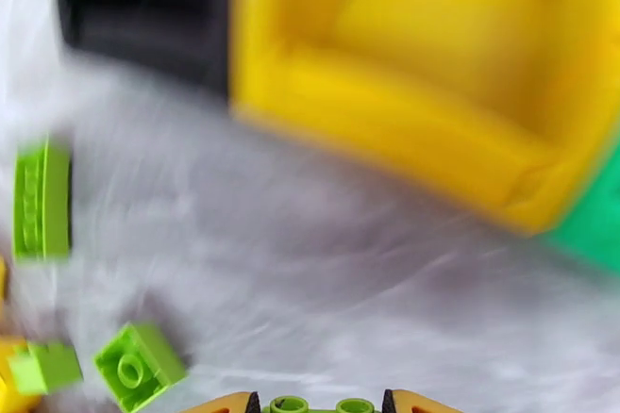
<question>Because of the green lego at (139, 365), which side of the frame is the safe lane, left or right?
A: left B: right</question>
<answer>B</answer>
<question>Which way should the wrist camera pan, left or right, to bring the green lego at (139, 365) to the middle of the image?
A: right B: left</question>
<answer>B</answer>
<question>If this photo were flipped vertically, which side would the yellow bin at (464, 57) be on, left or right?
A: left B: right</question>
<answer>B</answer>
